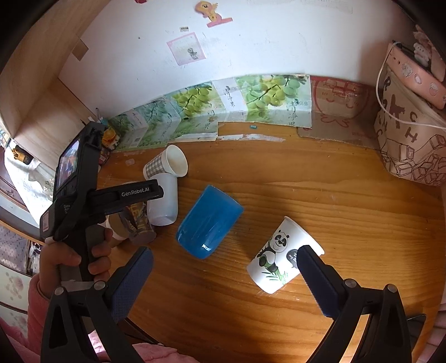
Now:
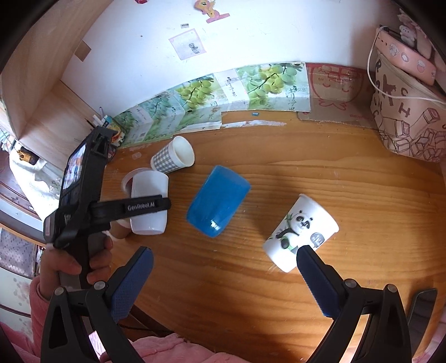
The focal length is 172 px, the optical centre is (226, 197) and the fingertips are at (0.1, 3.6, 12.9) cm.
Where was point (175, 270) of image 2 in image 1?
[165, 286]
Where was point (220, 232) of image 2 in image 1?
[211, 253]
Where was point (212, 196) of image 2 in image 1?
[203, 217]
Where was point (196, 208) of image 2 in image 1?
[187, 227]
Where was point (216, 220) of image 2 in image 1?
[206, 241]
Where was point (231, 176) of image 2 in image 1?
[223, 198]
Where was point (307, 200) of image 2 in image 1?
[292, 224]
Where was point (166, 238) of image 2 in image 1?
[157, 252]
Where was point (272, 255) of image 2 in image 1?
[257, 280]
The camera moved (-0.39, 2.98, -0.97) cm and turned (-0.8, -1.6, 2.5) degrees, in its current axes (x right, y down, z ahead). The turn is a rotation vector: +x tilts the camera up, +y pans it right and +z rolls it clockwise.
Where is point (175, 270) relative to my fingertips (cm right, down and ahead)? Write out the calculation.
In image 1: (165, 286)
Lens distortion: too large to triangulate
Estimated depth: about 29.0 cm
Right of the camera: about -9.4 cm
Down from the camera: about 13.7 cm
From the fingertips = (right, down, depth) - fingertips = (-9.4, 13.7, 29.0) - (0.1, 3.6, 12.9) = (-9.5, 10.1, 16.1) cm
Would the fingertips close on that exact spot? no
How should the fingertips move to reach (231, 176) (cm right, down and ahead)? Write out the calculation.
In image 1: (223, 198)
Lens distortion: small
With the camera's turn undone = (223, 198) rotated by (0.8, 1.6, -2.5) degrees = (228, 196)
Disparity in y = 196 - 176 = 20 px
Pixels from centre = 196 - 197 = -1 px
Depth = (focal length * move down - pixels from centre * move ahead) / disparity = (172 * 2.98 - (-1) * (-0.97)) / 20 = (512.56 - 0.97) / 20 = 511.59 / 20 = 25.6 cm
Right of the camera = (x - centre x) * depth / focal length = (231 - 226) * 25.6 / 172 = 0.7 cm
Down from the camera = (y - centre y) * depth / focal length = (176 - 197) * 25.6 / 172 = -3.1 cm
From the fingertips = (right, down, depth) - fingertips = (0.7, -3.1, 25.6) - (0.1, 3.6, 12.9) = (0.6, -6.7, 12.7) cm
Would the fingertips close on that exact spot? no
